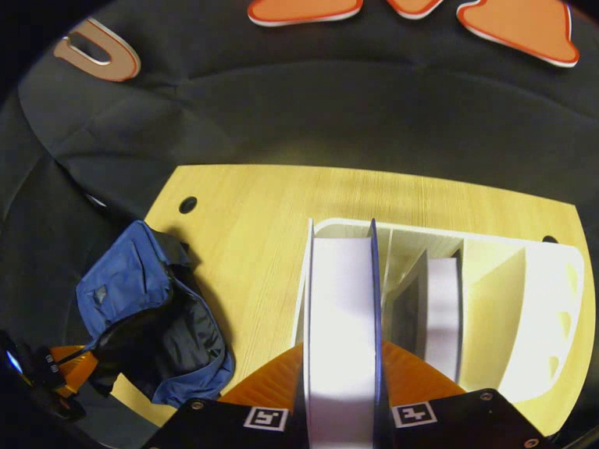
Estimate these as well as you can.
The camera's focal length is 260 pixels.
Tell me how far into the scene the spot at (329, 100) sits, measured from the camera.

approximately 13.1 in

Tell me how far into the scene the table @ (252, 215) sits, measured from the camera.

approximately 21.5 in

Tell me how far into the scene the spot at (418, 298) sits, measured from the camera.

approximately 7.5 in

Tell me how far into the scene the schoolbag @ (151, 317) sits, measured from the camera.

approximately 13.9 in

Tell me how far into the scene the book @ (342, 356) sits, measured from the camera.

approximately 3.9 in

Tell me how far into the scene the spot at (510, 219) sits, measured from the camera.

approximately 15.7 in

